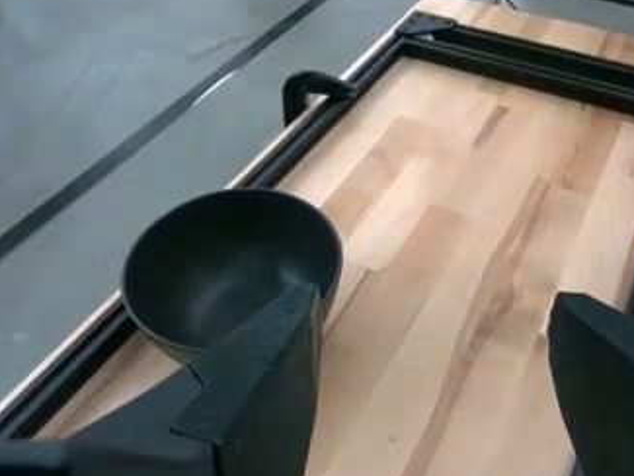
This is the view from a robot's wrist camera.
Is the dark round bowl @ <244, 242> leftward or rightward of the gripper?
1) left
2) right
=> 1
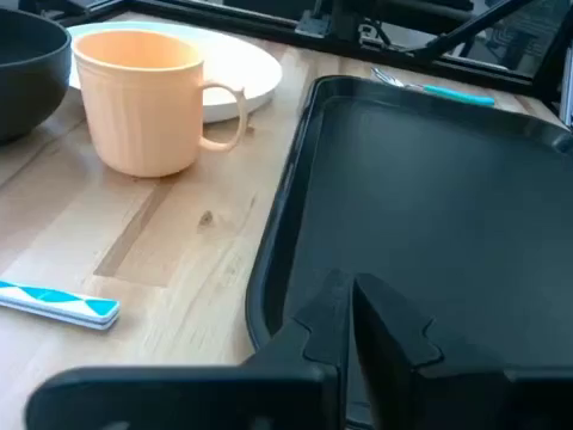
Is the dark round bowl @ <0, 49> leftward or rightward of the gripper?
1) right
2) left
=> 2
